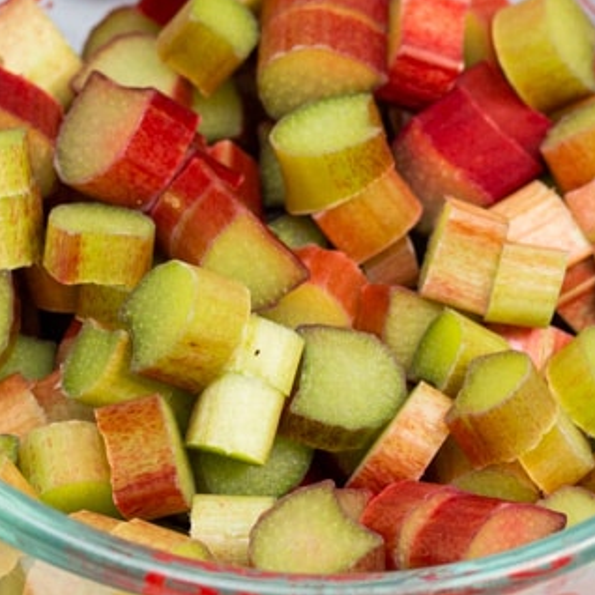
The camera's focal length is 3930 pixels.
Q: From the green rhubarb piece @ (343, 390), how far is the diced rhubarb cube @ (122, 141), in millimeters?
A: My estimate is 54 mm.
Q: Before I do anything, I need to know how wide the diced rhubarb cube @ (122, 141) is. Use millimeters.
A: It's about 20 mm across.
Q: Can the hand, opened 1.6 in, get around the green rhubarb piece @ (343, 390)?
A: yep
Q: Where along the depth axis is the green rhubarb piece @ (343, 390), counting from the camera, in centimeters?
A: 60.5 cm.
